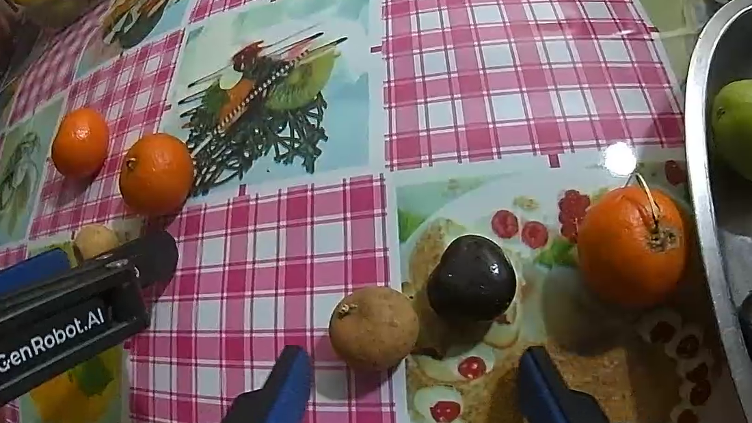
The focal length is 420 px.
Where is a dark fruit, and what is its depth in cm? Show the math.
Location: (472, 283)
Edges: (451, 320), (496, 244)
Size in the image = sqrt((496 - 451)^2 + (320 - 244)^2) = 88 px
Real size ≈ 2.6 cm
Depth = focal length * real size / size in the image = 420 * 2.6 / 88 = 12.4 cm
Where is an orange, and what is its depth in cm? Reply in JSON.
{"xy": [156, 173], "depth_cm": 14.7}
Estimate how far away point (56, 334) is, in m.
0.079
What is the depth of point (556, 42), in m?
0.157
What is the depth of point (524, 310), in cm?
13.3
